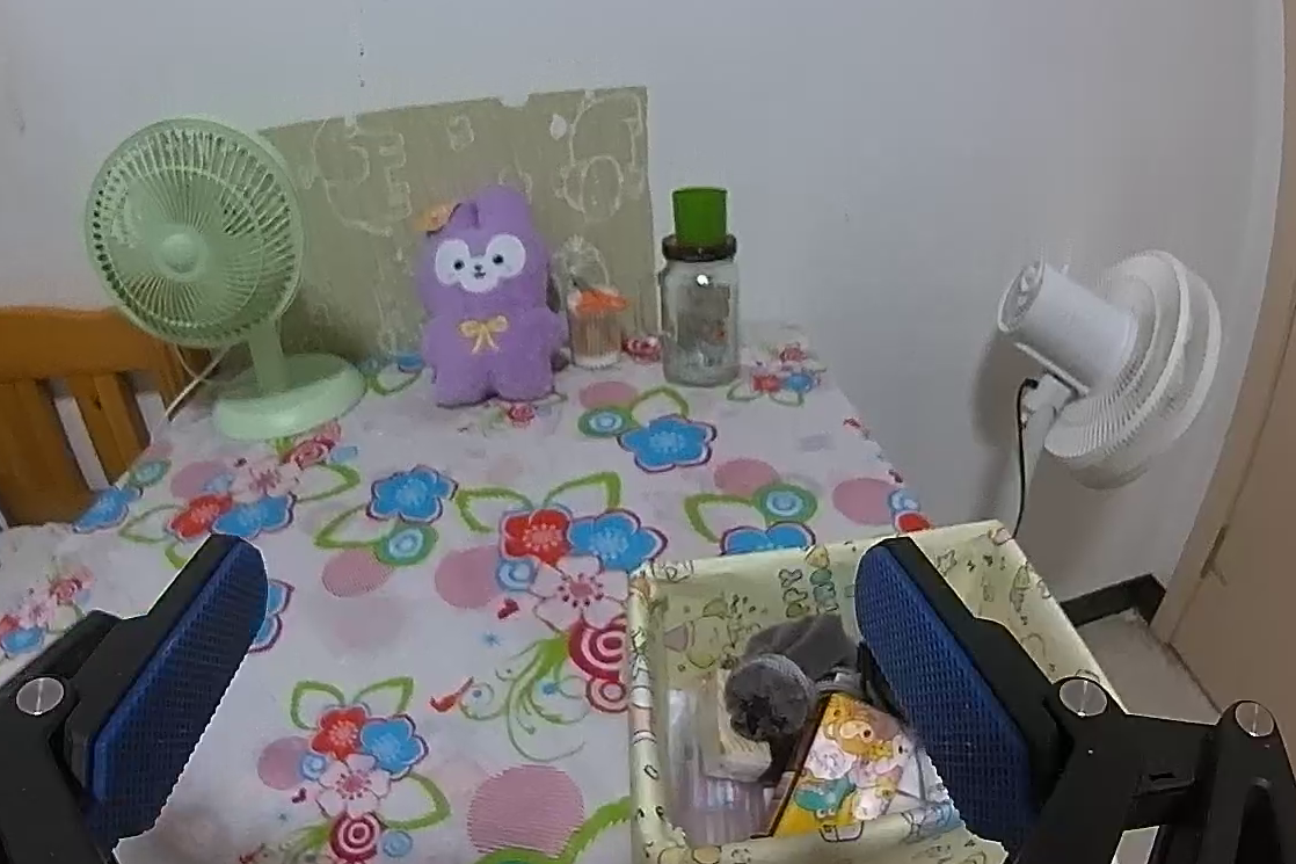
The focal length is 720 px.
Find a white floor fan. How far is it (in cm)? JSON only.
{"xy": [1111, 357], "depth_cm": 61.9}
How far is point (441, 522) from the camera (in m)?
0.527
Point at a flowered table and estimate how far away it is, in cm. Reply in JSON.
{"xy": [380, 589], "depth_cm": 46.1}
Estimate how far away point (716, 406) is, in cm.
65.4
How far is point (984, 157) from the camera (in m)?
0.739
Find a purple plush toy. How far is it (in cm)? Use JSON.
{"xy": [481, 302], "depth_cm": 69.0}
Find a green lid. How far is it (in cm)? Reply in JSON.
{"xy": [700, 217], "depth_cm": 64.2}
